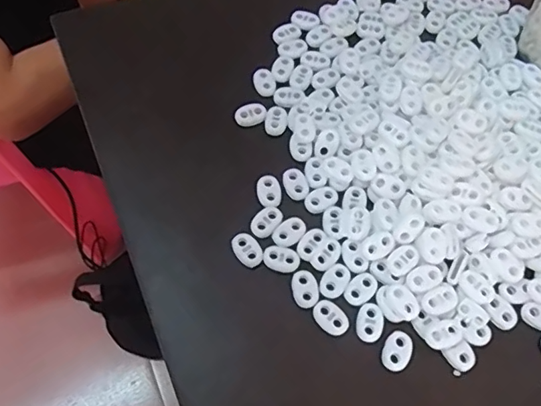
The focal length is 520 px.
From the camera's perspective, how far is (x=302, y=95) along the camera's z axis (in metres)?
0.38

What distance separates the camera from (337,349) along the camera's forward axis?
0.994 feet

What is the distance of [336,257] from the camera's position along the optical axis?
325mm

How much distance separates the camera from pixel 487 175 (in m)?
0.34

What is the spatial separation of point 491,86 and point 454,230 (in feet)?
0.41

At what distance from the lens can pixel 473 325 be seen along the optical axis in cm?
30.7

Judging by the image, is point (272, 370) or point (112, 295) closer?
point (272, 370)

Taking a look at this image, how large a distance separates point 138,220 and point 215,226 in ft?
0.16

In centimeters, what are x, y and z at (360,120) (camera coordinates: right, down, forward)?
(6.1, -5.6, 35.3)

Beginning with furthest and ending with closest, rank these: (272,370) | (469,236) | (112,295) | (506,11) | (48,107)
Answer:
(112,295)
(48,107)
(506,11)
(469,236)
(272,370)

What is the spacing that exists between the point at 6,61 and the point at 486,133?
18.43 inches

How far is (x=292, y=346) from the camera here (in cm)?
30.2

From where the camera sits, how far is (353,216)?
1.081ft

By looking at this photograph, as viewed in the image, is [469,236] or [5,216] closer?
[469,236]

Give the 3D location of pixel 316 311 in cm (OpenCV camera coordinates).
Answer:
(2.7, 6.4, 31.1)

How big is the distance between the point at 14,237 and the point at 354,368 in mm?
1029

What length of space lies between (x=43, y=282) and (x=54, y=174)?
39.5 centimetres

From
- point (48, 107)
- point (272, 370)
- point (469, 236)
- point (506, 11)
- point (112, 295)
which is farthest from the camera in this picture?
point (112, 295)

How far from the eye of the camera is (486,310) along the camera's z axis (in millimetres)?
311

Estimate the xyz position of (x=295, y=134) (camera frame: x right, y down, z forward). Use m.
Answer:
(0.017, -0.046, 0.358)

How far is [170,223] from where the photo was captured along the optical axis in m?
0.34

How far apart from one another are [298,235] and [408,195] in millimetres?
75
